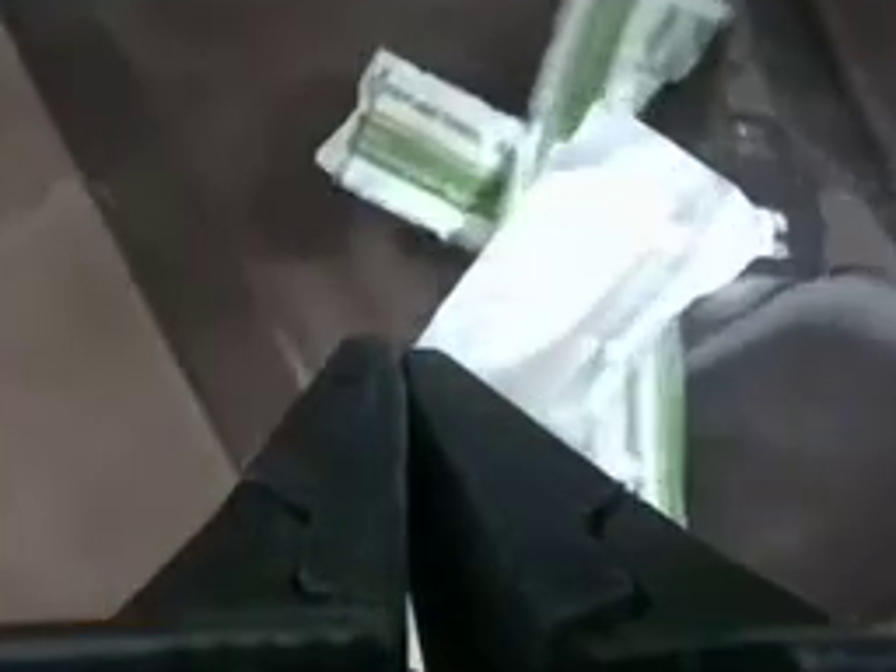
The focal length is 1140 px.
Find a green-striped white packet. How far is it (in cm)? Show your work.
Position in the image: (418, 152)
Endpoints: (353, 113), (501, 191)
Apparent span = sqrt((501 - 353)^2 + (191 - 113)^2) = 167 px
Actual span: about 2.7 cm
Depth = focal length * actual span / apparent span = 1140 * 2.7 / 167 = 18.4 cm
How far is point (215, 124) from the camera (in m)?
0.196
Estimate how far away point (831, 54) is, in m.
0.176
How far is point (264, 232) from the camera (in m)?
0.198
